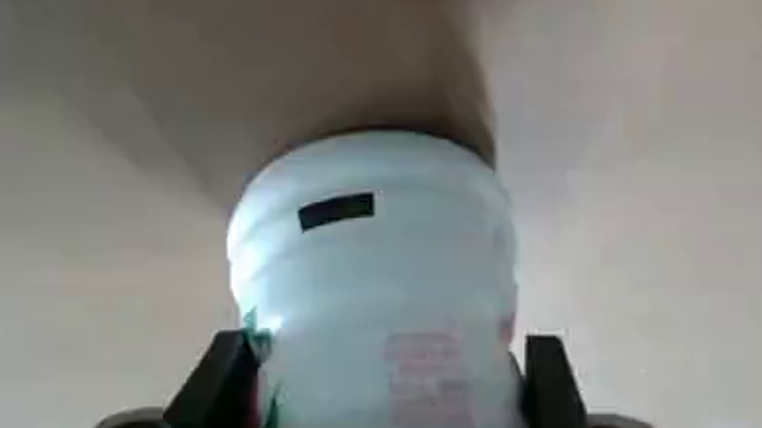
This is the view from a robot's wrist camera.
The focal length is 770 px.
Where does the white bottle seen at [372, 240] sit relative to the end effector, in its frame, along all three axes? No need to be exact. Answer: Left 0 centimetres, then up 3 centimetres, then back 1 centimetre.
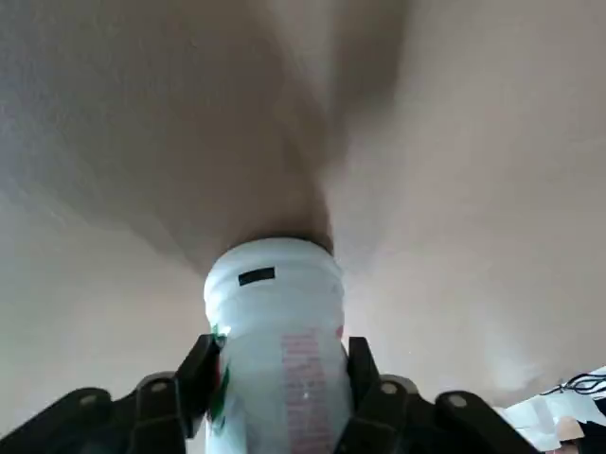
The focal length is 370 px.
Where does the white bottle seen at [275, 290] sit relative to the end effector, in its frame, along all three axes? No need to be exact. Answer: Left 0 centimetres, then up 3 centimetres, then back 1 centimetre.
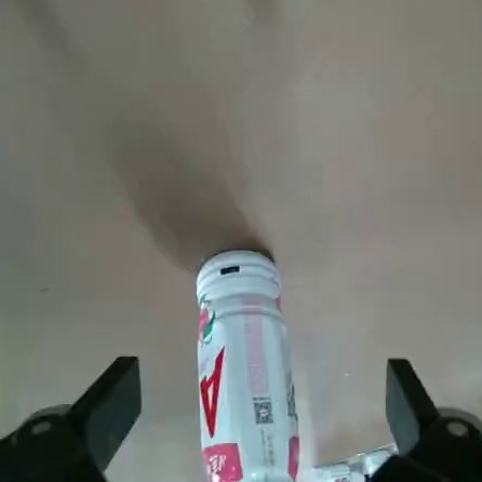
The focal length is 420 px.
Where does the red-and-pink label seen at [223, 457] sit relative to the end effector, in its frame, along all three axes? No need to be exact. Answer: Left 3 centimetres, then down 9 centimetres, then forward 8 centimetres.
